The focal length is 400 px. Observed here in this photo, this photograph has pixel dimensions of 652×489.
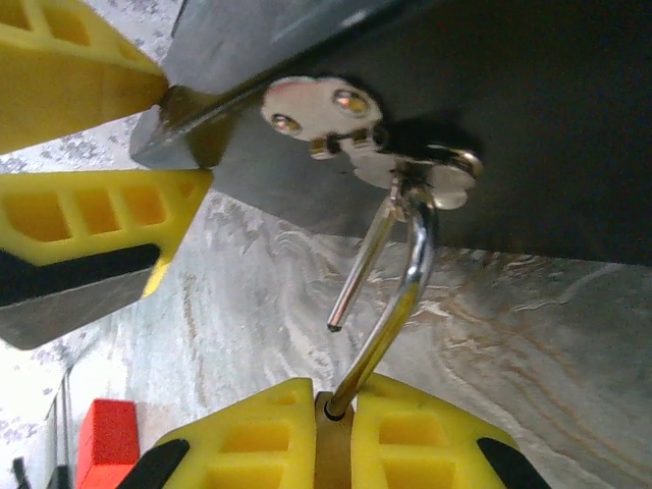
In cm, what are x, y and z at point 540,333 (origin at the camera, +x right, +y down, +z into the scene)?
(5.2, 2.2, 9.7)

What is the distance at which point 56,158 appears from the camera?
1.794 ft

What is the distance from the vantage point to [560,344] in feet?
0.30

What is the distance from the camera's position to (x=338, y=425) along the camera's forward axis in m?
0.08

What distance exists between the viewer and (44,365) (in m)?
0.57

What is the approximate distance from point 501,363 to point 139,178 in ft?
0.34

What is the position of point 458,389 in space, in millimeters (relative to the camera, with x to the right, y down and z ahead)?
(36, 40, 108)

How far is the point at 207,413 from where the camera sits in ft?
0.70

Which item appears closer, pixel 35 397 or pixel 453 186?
pixel 453 186

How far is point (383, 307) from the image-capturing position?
14.0 cm

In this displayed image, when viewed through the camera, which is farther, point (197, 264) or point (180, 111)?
point (197, 264)

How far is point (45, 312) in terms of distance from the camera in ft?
0.27

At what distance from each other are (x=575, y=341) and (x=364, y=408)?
5.3 centimetres

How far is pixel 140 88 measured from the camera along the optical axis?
118 mm

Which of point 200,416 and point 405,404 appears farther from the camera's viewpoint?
point 200,416

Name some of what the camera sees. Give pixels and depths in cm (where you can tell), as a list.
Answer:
- hasp (326, 112)
- padlock (331, 448): 7.5 cm
- thin silver shackle (410, 279): 6.3 cm
- desk (530, 336): 9.8 cm

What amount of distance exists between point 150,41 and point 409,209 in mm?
663

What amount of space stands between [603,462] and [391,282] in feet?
0.25
